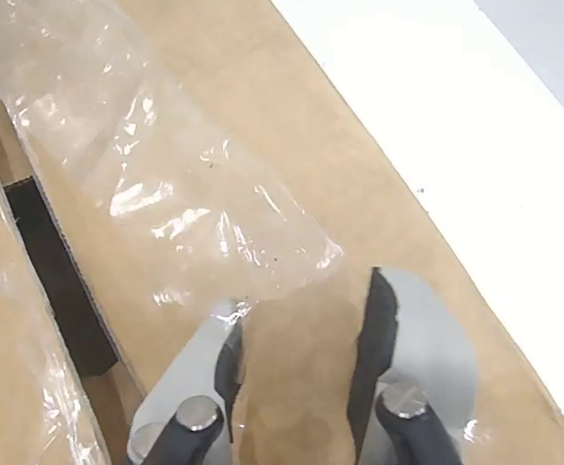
Q1. Camera distance of point x=328, y=432?
A1. 120 mm

Q2. Camera distance of point x=327, y=240?
A2. 143 mm

Q3. Camera distance of point x=487, y=336?
A3. 128 mm

Q4. Camera distance of point x=157, y=83?
A4. 181 mm

Q5. Camera distance of point x=494, y=382?
A5. 122 mm

Q6. Camera distance of point x=146, y=421?
A6. 85 mm

